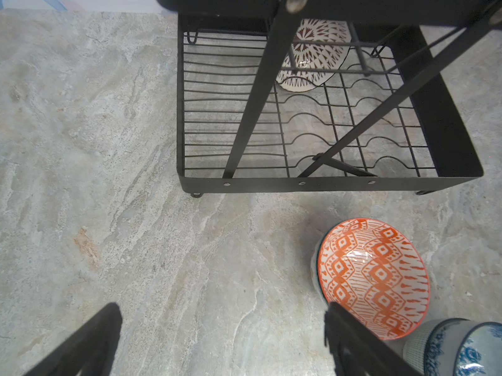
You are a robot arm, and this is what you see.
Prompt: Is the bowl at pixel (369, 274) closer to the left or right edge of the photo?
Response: Right.

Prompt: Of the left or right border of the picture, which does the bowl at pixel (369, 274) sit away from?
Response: Left.

